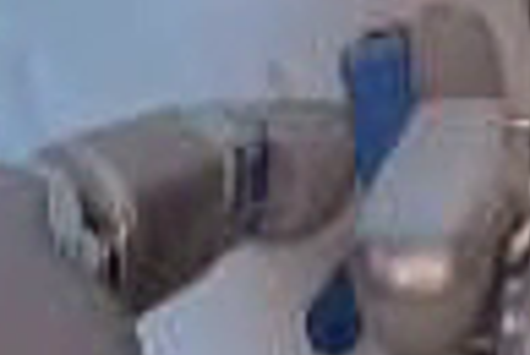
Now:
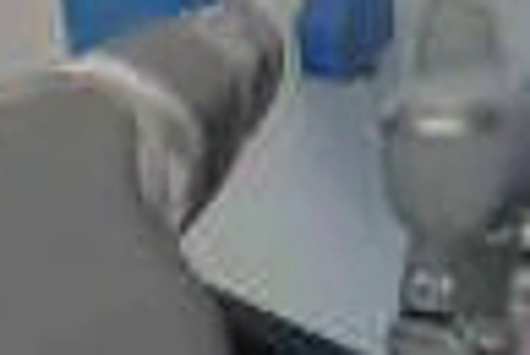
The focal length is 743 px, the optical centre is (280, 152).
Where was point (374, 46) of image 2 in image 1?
out of view
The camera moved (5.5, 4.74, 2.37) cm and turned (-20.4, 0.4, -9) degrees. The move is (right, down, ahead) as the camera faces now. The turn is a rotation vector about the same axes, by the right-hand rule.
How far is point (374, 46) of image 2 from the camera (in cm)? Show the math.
In image 1: out of view, so can't triangulate
Depth by eye: about 15.1 cm
